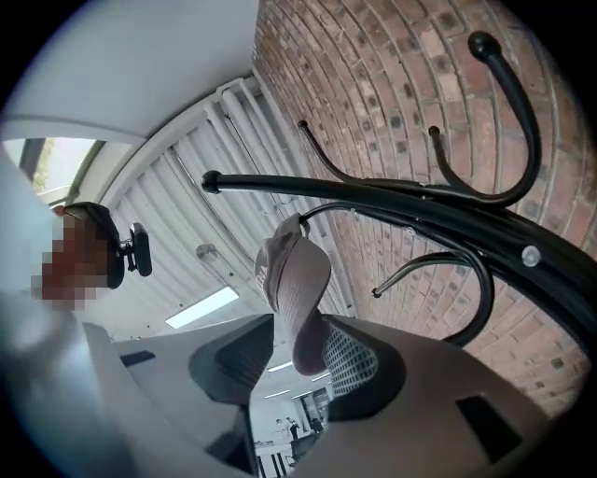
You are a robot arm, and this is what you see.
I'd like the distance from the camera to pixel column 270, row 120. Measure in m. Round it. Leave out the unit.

0.89

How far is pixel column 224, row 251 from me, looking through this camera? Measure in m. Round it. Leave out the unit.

1.62

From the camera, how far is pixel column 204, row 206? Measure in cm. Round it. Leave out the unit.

136

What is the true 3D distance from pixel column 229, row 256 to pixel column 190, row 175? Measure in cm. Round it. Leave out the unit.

101

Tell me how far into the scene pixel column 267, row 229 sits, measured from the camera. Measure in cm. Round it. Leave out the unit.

164

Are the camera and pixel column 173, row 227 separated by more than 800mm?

yes

